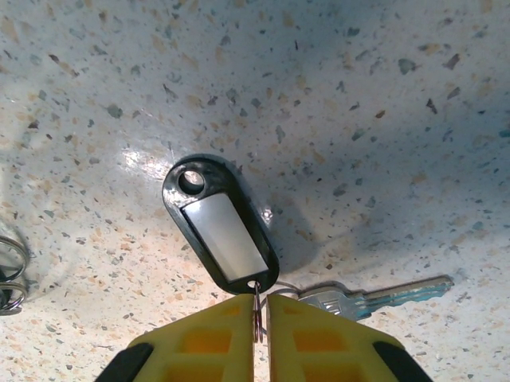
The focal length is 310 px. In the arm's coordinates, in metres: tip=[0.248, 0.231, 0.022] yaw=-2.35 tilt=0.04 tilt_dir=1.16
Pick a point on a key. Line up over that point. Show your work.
Key: pixel (356, 305)
Going straight down, the gripper lands at: (261, 286)
Gap right in the picture ≈ 0.032 m
Gap up in the picture ≈ -0.010 m
Picture right, in the arm's axes = (cos(yaw), sin(yaw)) = (cos(-2.35), sin(-2.35)) = (-0.703, -0.711)
Picture up, in the arm's axes = (-sin(yaw), cos(yaw)) = (0.711, -0.703)
Move = gap right × picture right + gap up × picture up = 0.032 × (-0.703, -0.711) + (-0.010) × (0.711, -0.703) = (-0.030, -0.016) m
Target = tip + move = (0.248, 0.231) + (-0.030, -0.016) = (0.218, 0.215) m
Distance to move = √((-0.030)² + (-0.016)²) = 0.034 m
Lined up before the move (within 0.02 m)? 0.034 ≥ 0.02, so no
